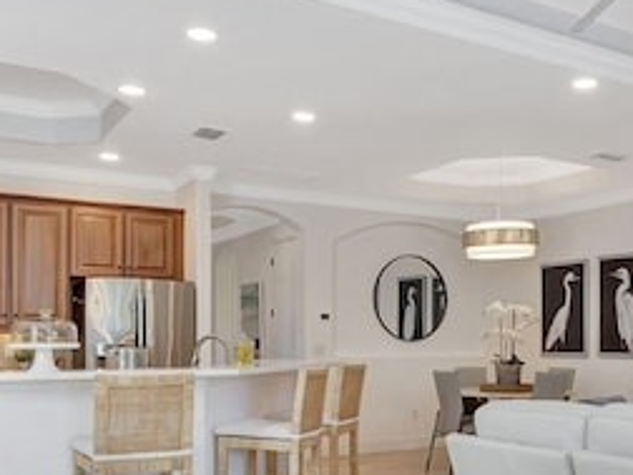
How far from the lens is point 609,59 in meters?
4.12

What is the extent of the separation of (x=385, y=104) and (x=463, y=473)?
2.72m

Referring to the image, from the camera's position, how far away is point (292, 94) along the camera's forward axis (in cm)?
481

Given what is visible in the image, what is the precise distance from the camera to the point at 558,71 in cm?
411

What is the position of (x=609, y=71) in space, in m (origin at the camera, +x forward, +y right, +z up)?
(4.15, 1.54, 0.86)

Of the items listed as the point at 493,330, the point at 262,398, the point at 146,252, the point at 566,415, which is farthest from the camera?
the point at 493,330

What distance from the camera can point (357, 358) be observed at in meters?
8.05

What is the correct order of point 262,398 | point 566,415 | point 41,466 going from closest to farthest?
point 566,415
point 41,466
point 262,398

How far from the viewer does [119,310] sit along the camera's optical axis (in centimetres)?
653

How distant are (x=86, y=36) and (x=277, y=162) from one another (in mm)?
2712

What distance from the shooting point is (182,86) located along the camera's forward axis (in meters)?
4.75

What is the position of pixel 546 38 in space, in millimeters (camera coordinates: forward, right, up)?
(3923, 1134, 956)

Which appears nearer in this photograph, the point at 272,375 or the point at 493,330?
the point at 272,375

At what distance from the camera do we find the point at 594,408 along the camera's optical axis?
239 centimetres

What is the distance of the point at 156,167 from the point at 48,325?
310 centimetres

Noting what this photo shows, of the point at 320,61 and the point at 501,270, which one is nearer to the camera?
the point at 320,61

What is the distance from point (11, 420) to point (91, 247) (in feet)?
11.2

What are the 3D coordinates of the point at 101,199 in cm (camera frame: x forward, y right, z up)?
(707, -172, 27)

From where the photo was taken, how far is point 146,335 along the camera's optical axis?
21.3 ft

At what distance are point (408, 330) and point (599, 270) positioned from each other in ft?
6.89

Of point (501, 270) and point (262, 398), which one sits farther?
point (501, 270)

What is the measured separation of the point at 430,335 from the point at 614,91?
4.50 metres

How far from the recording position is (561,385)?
627cm
